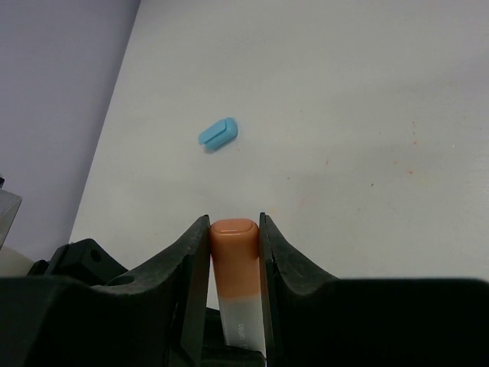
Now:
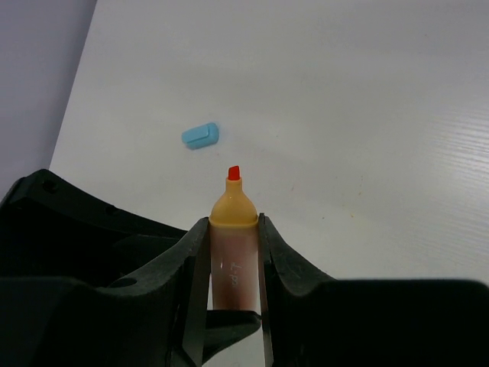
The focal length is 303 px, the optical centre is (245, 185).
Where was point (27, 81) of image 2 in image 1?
[61, 129]
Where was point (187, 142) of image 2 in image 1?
[204, 143]
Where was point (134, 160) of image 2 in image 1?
[154, 180]
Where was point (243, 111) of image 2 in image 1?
[260, 97]
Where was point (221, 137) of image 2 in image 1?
[241, 130]
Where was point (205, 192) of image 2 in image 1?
[228, 192]
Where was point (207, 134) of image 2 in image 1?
[224, 127]
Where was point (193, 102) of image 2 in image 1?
[210, 106]
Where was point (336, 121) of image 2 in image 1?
[367, 73]
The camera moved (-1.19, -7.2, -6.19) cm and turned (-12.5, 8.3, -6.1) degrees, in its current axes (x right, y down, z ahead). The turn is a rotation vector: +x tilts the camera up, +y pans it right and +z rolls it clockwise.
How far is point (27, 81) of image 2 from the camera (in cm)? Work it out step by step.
Match in image 1: (61, 129)
Lens distortion: small
Without the rotation = (61, 129) rotated by (12.5, -8.3, 6.1) degrees = (-12, 19)
Parallax in y = 19 - 81 = -62 px
Pixels from centre = 19 - 185 = -166 px
Depth = (focal length * move down - pixels from centre * move ahead) / parallax = (303 * (-7.2) - (-166) * (-6.19)) / (-62) = (-2181.6 - 1027.54) / (-62) = -3209.14 / (-62) = 51.8 cm
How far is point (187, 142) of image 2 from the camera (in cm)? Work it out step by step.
Match in image 1: (204, 143)
Lens distortion: small
Without the rotation = (204, 143) rotated by (12.5, -8.3, 6.1) degrees = (163, 63)
Parallax in y = 63 - 142 = -79 px
Pixels from centre = 63 - 185 = -122 px
Depth = (focal length * move down - pixels from centre * move ahead) / parallax = (303 * (-7.2) - (-122) * (-6.19)) / (-79) = (-2181.6 - 755.18) / (-79) = -2936.78 / (-79) = 37.2 cm
